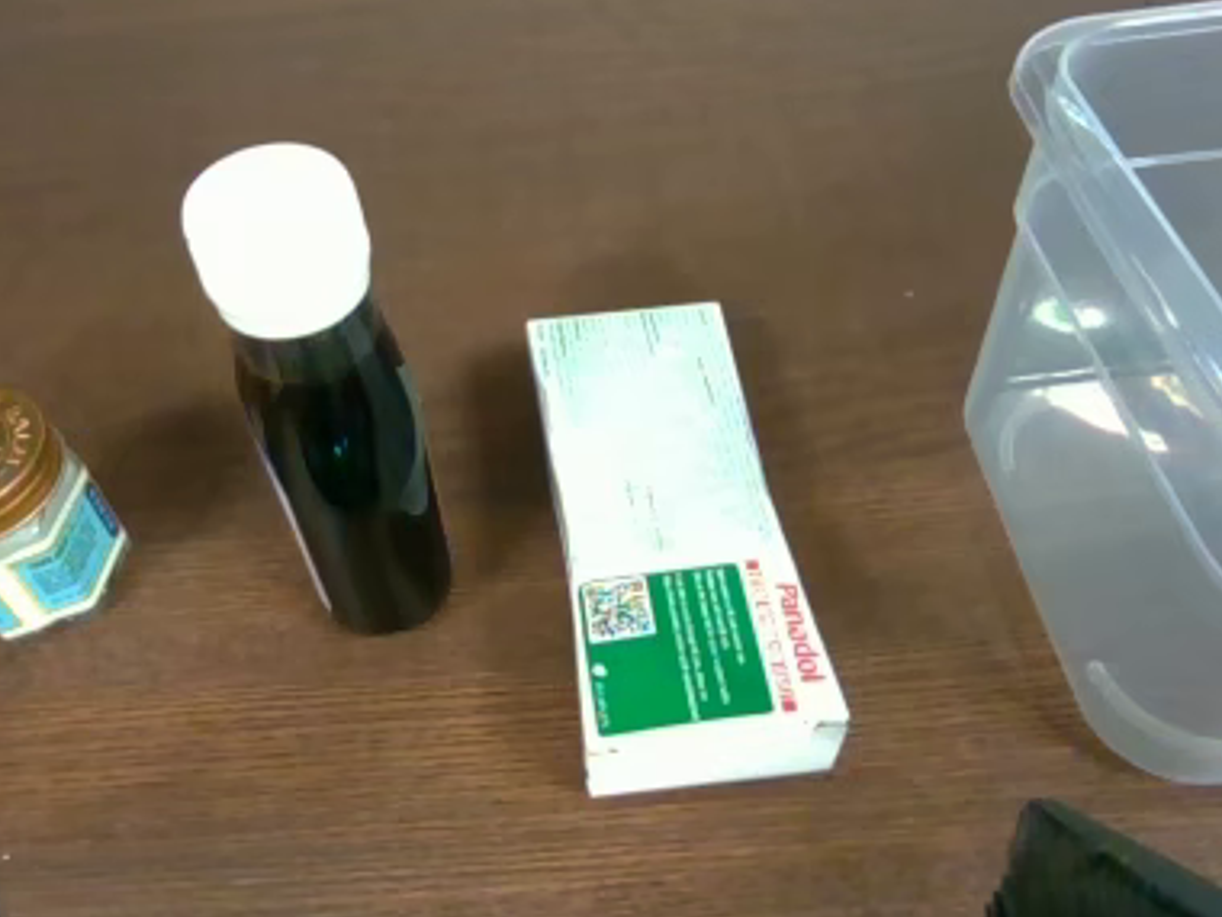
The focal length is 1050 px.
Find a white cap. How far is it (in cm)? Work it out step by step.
Pixel: (268, 213)
Edge pixels: (253, 149), (303, 333)
Span in pixels = sqrt((303 - 253)^2 + (333 - 149)^2) = 191 px
Physical span: about 3.4 cm
Distance from the camera = focal length * physical span / span in pixels = 1050 * 3.4 / 191 = 18.7 cm
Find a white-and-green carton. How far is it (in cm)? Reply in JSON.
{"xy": [712, 696], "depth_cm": 20.2}
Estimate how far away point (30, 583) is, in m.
0.240
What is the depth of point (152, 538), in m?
0.276
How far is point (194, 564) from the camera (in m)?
0.269
